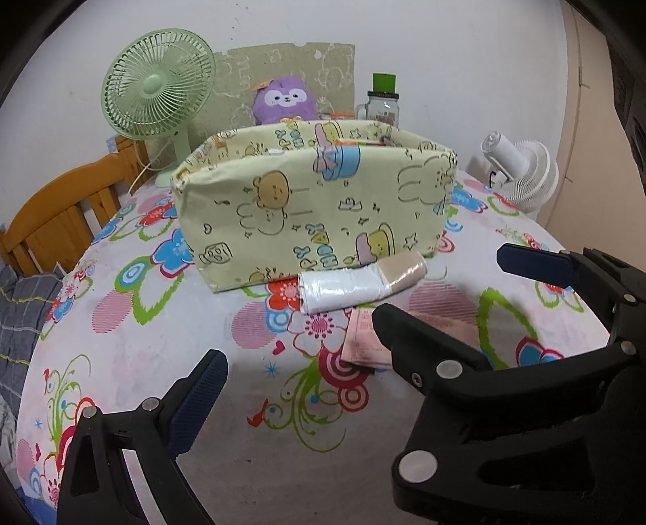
Along the camera's viewing axis, the spot at pixel column 384, row 316 is 9 centimeters out.
Out of the spot at pixel column 273, row 177 and the spot at pixel column 206, row 87, closest to the camera is the spot at pixel column 273, row 177.
The range from the camera to the spot at pixel column 223, row 292 is 19 centimeters.
